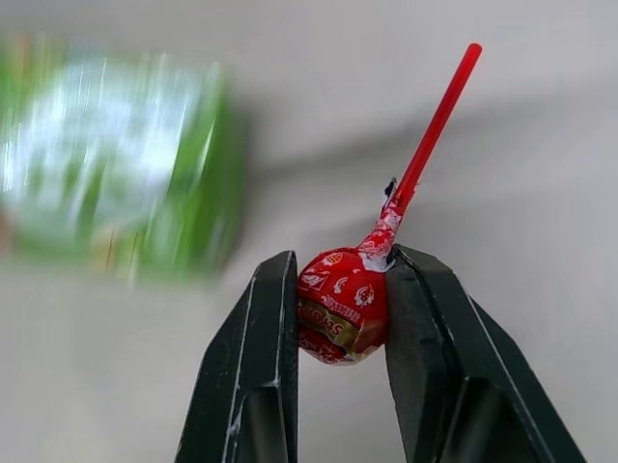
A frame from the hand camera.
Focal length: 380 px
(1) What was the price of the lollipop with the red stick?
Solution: The photo can't show what the lollipop cost, so I can't tell.
(2) Depth of pixel [133, 190] from the viewer? [m] Roughly is fine. Leave out the unit.
Solution: 0.11
(3) What distance separates pixel [358, 296] from the camera? [m] Roughly is fine. Leave out the unit.
Solution: 0.08
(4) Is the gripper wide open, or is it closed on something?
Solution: The gripper is closed on the wrapped lollipop.
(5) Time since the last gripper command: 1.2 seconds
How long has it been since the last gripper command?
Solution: It has been 1.2 seconds since the last gripper command.
(6) Pixel [59, 241] and the red lollipop @ [344, 310]: which of them is farther from the lens?
Solution: pixel [59, 241]
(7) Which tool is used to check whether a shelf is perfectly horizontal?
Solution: A spirit level
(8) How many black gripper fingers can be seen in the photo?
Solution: Two fingers
